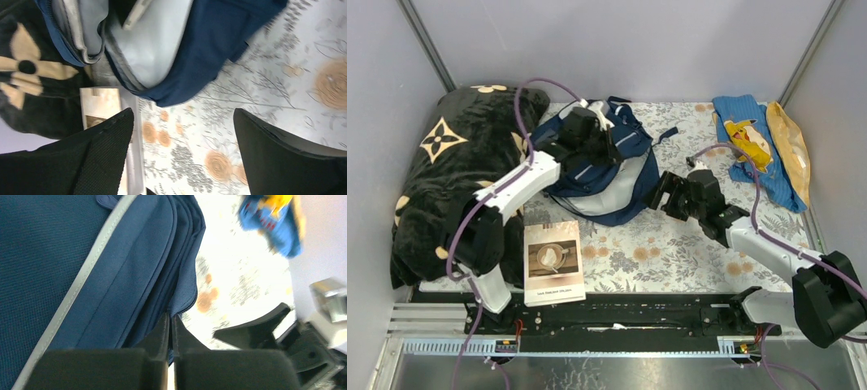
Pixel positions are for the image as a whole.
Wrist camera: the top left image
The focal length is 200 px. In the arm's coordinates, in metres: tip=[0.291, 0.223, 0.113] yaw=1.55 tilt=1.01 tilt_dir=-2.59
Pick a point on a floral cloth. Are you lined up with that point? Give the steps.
Floral cloth: pixel (263, 91)
Where the gripper would land if lowered vertically: (245, 98)
Error right in the image ≈ 0.021 m
Error up in the image ≈ 0.009 m
Image right, in the arm's axes = (cos(yaw), sin(yaw)) = (cos(1.55), sin(1.55)) = (0.021, 1.000)
Image up, in the arm's axes = (-sin(yaw), cos(yaw)) = (-1.000, 0.021)
Move = error right × image right + error up × image up = 0.021 × (0.021, 1.000) + 0.009 × (-1.000, 0.021) = (-0.009, 0.021) m
New position = tip + move = (0.291, 0.223) + (-0.009, 0.021) = (0.282, 0.244) m
Distance to move = √((-0.009)² + 0.021²) = 0.023 m
Lined up (within 0.02 m)? 0.023 ≥ 0.02, so no
